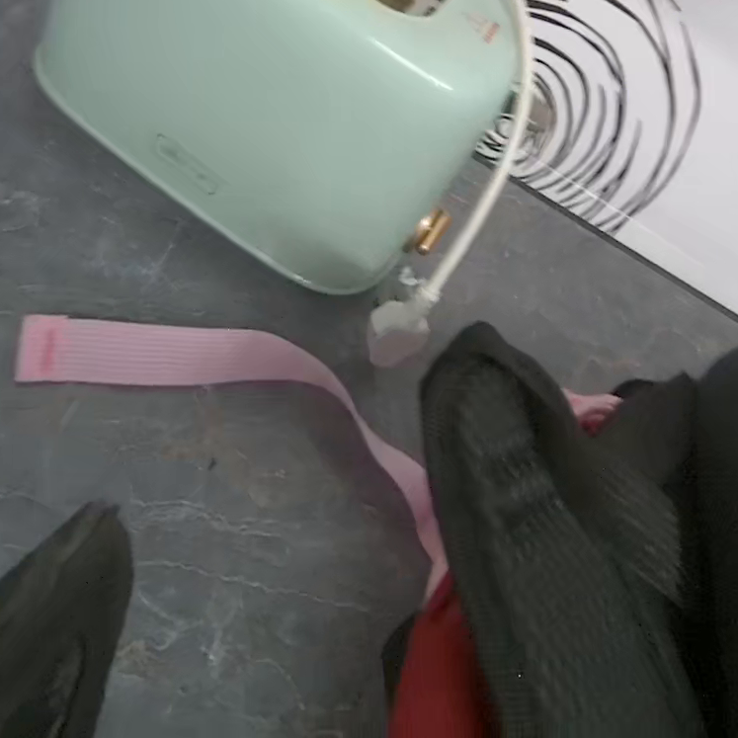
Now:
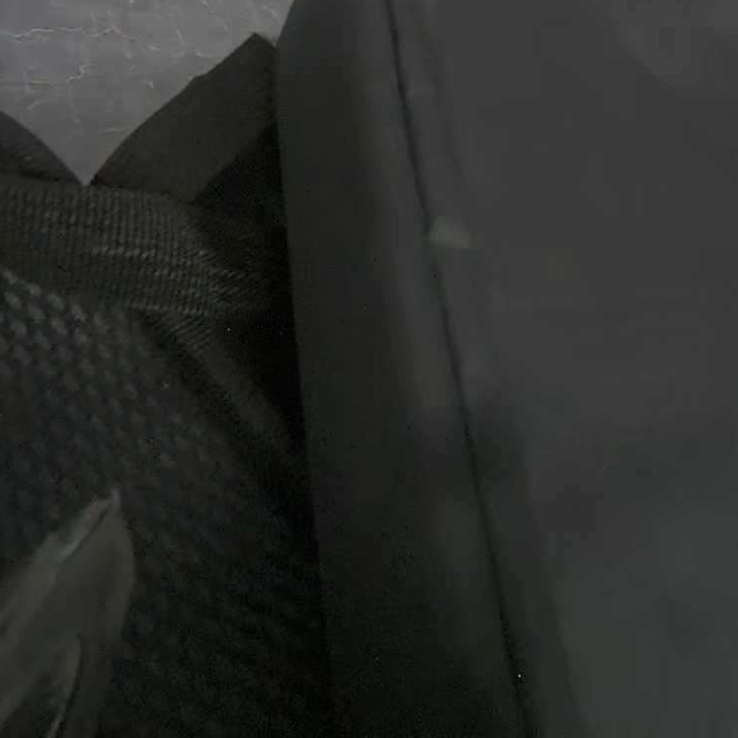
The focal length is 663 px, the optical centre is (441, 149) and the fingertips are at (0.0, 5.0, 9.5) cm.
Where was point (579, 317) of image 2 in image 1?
out of view
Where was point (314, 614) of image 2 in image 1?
out of view
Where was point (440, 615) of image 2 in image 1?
out of view
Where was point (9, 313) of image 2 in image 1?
[558, 531]
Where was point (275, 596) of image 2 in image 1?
out of view
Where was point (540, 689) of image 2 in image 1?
out of view
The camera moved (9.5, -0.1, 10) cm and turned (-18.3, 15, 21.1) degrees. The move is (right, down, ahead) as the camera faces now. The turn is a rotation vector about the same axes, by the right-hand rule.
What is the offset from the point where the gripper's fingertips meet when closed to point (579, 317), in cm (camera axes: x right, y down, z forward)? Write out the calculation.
Match in image 1: out of view, so can't triangulate
Depth by eye: about 14.9 cm
Right of the camera: about 3.1 cm
Down from the camera: about 3.5 cm
From the fingertips = (right, down, depth) - fingertips = (3.1, 3.5, 14.9) - (0.0, 5.0, 9.5) = (3.1, -1.5, 5.4) cm
Would closing now pinch that exact spot? no
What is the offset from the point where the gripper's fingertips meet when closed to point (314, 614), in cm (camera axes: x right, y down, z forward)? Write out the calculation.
Match in image 1: out of view, so can't triangulate
Depth by eye: about 13.2 cm
Right of the camera: about -2.5 cm
Down from the camera: about 8.7 cm
From the fingertips = (right, down, depth) - fingertips = (-2.5, 8.7, 13.2) - (0.0, 5.0, 9.5) = (-2.5, 3.7, 3.7) cm
Would closing now pinch that exact spot? no
